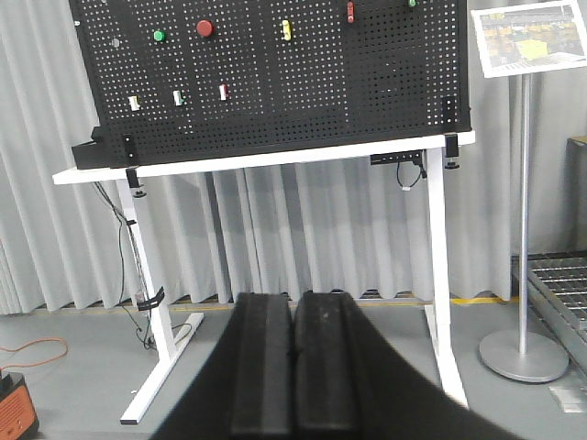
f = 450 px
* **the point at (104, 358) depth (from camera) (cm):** 190
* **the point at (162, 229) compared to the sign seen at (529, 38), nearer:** sign seen at (529, 38)
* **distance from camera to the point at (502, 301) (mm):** 1933
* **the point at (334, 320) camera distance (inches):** 4
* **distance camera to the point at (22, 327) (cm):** 226
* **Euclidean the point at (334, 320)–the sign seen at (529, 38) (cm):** 143
